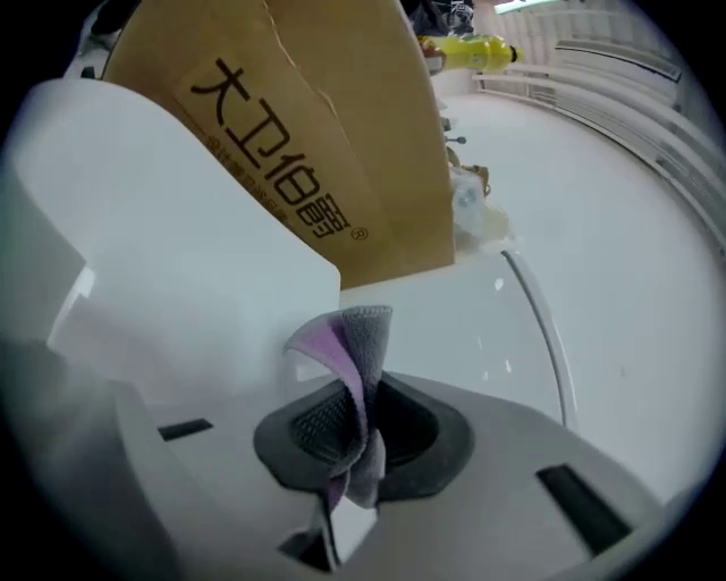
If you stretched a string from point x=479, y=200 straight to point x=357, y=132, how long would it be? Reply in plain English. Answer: Approximately 8.9 in.
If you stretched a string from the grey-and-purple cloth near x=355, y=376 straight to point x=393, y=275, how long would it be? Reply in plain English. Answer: Approximately 14.7 in.
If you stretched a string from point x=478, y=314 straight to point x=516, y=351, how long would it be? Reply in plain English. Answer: Approximately 2.5 in.
